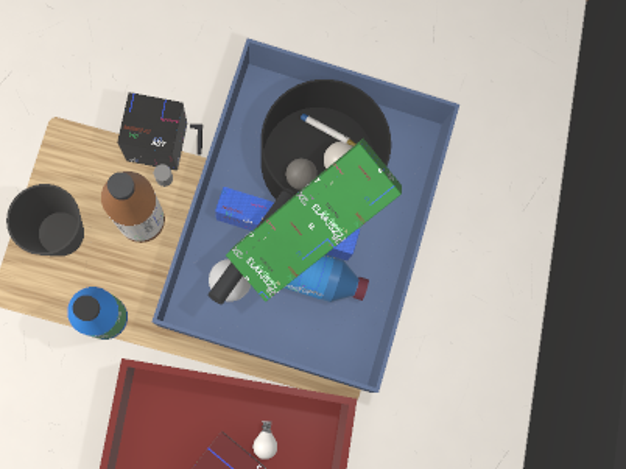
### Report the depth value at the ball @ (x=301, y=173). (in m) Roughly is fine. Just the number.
1.05

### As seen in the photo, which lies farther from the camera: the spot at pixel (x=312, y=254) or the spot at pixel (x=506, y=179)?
spot at pixel (x=506, y=179)

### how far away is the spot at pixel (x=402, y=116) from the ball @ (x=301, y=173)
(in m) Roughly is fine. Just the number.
0.19

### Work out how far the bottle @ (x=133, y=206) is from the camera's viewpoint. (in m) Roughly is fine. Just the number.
0.91

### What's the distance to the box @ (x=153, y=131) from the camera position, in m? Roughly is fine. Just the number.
1.00

